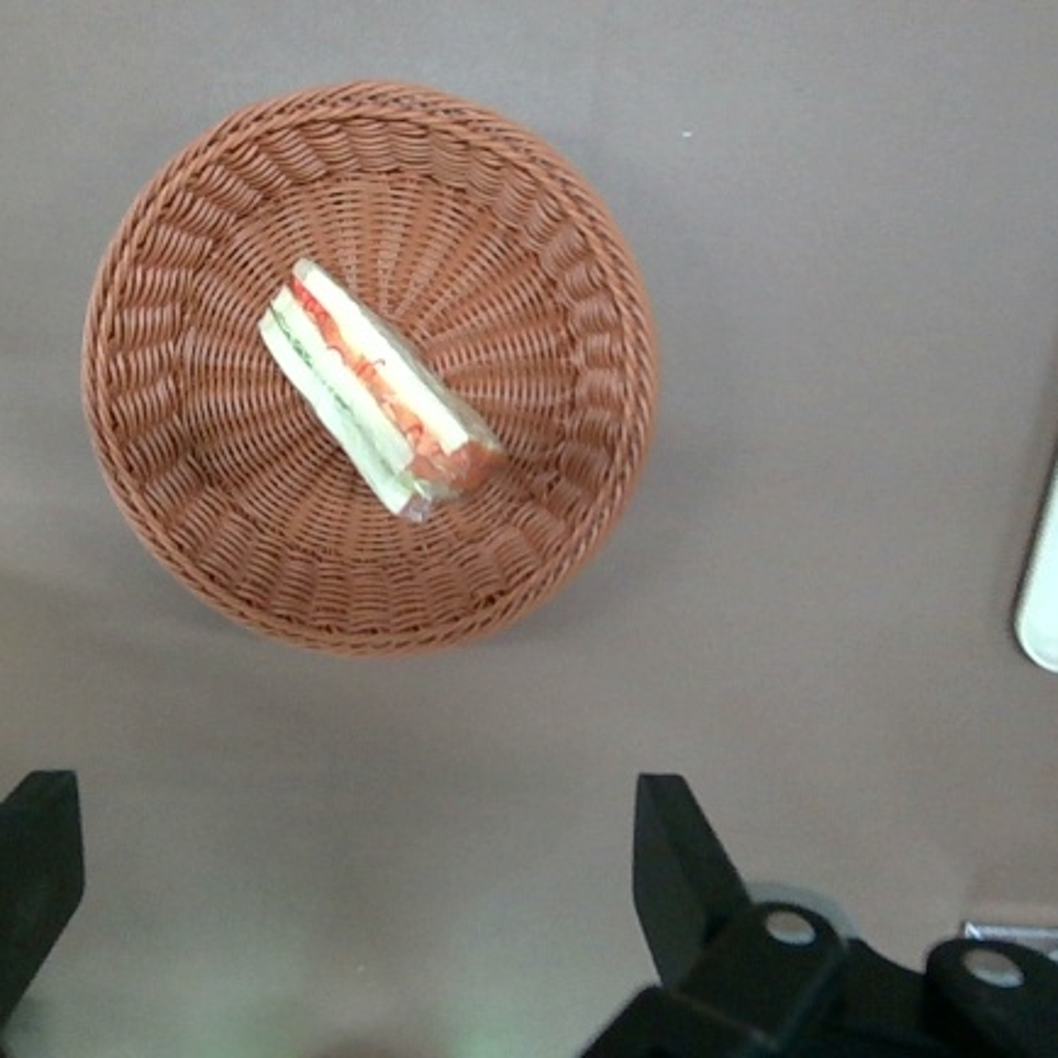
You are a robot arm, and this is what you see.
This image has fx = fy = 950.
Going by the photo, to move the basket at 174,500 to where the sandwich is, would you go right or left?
Right.
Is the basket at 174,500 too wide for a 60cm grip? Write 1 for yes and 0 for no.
0
